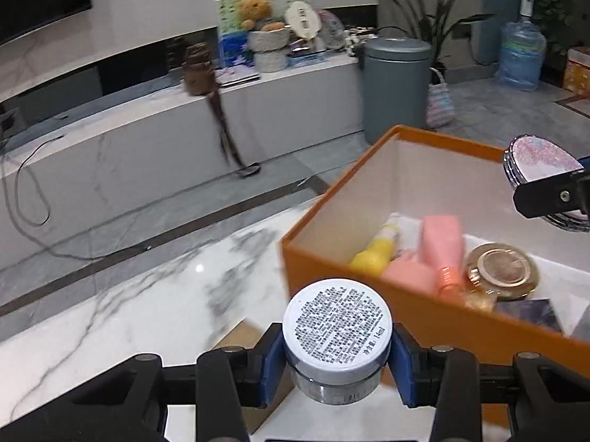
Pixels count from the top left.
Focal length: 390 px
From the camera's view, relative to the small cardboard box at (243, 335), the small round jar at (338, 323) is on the right.
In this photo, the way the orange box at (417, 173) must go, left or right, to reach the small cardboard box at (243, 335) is left.
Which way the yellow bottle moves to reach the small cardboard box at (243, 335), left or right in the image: left.
